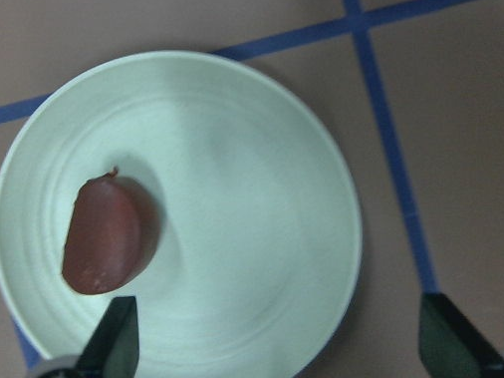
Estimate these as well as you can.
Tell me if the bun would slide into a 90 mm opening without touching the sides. Yes.
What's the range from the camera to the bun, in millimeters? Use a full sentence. The range from the camera to the bun is 232 mm.
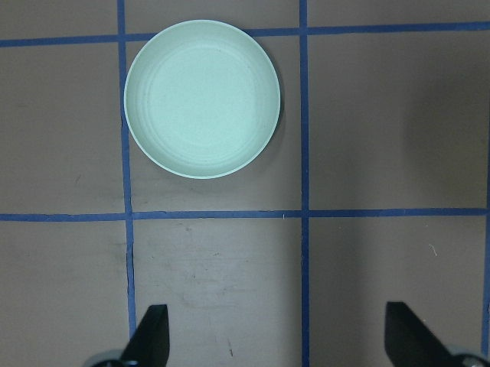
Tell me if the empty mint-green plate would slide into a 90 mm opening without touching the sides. No.
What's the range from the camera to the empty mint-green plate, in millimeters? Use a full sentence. The range from the camera to the empty mint-green plate is 470 mm.
